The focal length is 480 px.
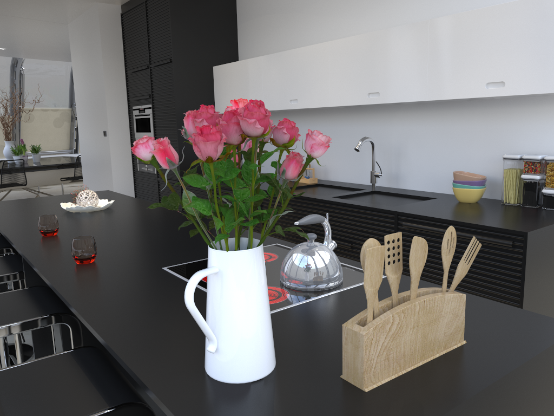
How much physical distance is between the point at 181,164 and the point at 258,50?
1483 millimetres

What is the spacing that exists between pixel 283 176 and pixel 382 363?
1.46ft

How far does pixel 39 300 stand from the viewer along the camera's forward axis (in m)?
1.88

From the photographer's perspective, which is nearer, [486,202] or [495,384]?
[495,384]

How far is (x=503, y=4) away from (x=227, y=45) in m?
3.31

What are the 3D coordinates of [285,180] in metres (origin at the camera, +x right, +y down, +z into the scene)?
(0.02, -0.06, 1.00)

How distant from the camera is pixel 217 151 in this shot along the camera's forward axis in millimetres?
838

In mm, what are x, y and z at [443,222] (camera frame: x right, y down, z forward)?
(927, 83, 2673)

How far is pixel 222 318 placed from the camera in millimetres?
1009

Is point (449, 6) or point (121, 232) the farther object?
point (449, 6)

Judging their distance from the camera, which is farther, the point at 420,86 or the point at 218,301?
the point at 420,86

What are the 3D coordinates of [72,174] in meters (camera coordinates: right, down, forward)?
(-4.10, -0.67, 9.62)

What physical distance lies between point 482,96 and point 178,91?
3233 millimetres

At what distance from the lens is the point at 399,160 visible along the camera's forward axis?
12.7 ft

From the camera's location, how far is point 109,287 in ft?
5.45

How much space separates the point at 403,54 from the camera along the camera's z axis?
10.8 feet

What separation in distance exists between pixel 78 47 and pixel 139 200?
13.9 feet

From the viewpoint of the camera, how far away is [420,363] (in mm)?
1080

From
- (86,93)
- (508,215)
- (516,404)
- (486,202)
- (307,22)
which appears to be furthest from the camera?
(86,93)

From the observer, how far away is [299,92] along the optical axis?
13.8 ft

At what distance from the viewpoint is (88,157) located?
7.00 m

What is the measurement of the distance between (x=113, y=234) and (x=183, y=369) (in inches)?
60.5

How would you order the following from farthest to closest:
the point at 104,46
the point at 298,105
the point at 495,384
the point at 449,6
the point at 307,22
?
the point at 104,46
the point at 307,22
the point at 298,105
the point at 449,6
the point at 495,384
